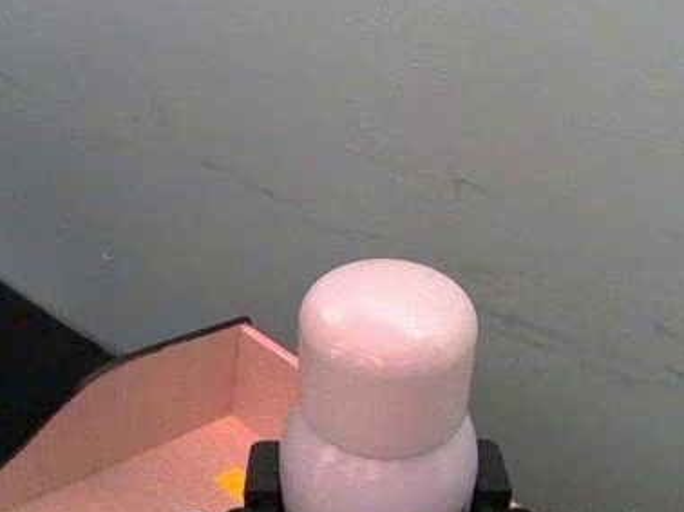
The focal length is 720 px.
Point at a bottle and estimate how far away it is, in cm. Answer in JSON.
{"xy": [379, 449], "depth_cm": 13.1}
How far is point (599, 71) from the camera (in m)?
0.30
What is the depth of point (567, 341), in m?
0.34
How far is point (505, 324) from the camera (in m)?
0.35
